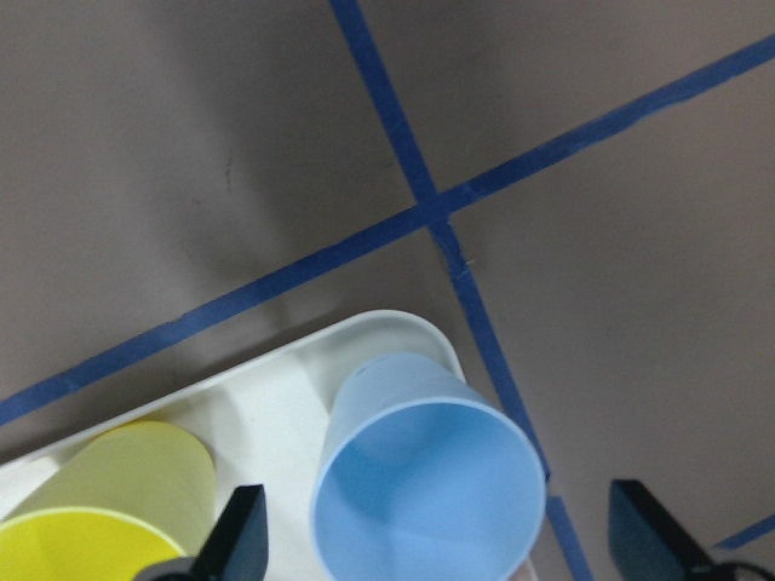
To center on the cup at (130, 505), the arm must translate left.
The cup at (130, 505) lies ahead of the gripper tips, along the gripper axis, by 2.1 cm.
